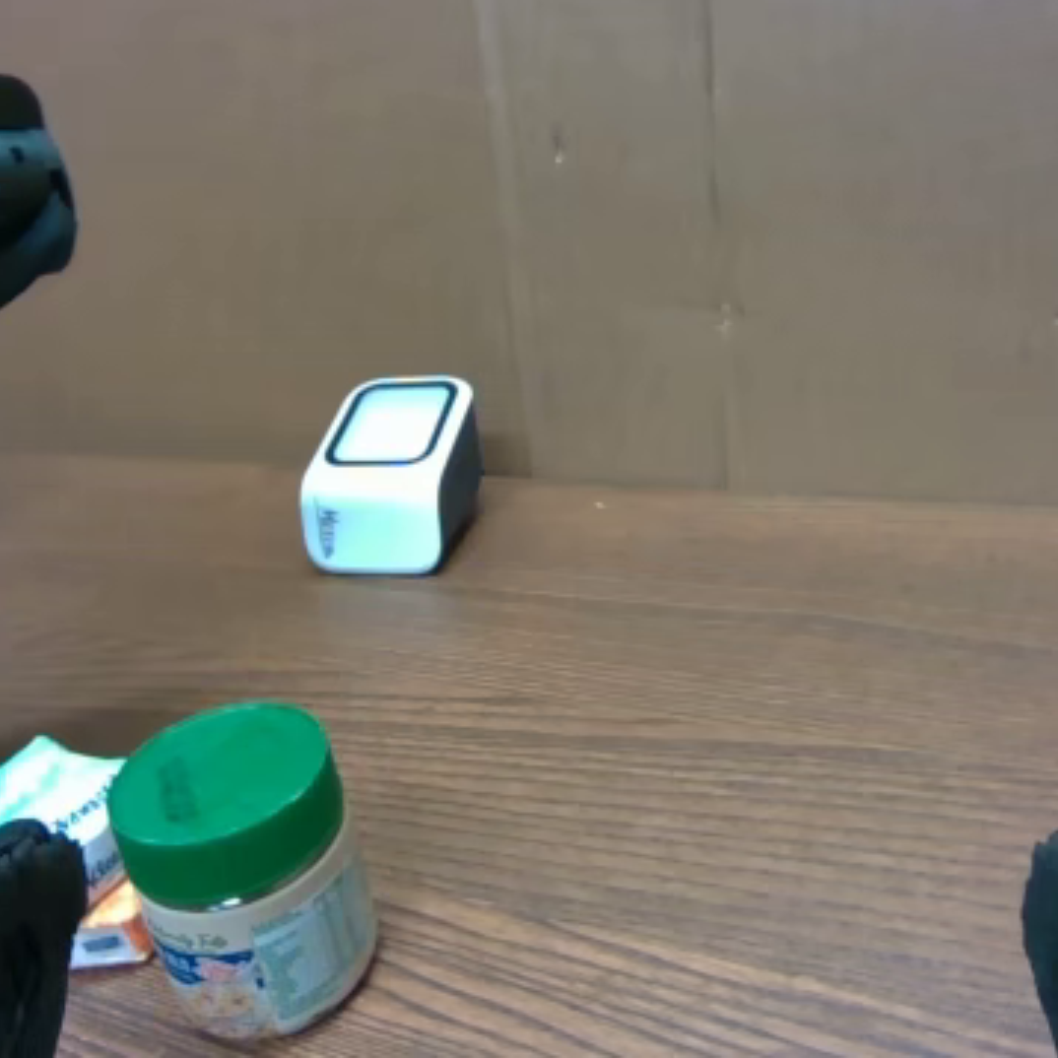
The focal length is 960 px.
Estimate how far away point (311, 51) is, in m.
0.638
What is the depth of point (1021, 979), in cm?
28.8
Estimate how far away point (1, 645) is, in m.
0.550
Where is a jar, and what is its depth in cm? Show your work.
Position in the image: (229, 808)
Edge pixels: (142, 908), (352, 838)
Apparent span = √((352 − 142)² + (908 − 838)²) = 221 px
Real span ≈ 6.0 cm
Depth = focal length × real span ÷ apparent span = 960 × 6.0 ÷ 221 = 26.1 cm
